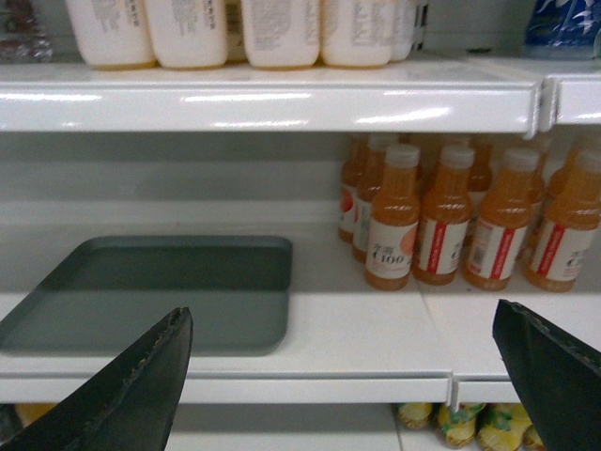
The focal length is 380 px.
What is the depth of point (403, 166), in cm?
45.8
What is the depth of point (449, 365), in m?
0.417
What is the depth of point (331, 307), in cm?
49.7
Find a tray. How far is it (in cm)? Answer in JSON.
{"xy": [178, 296], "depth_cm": 51.4}
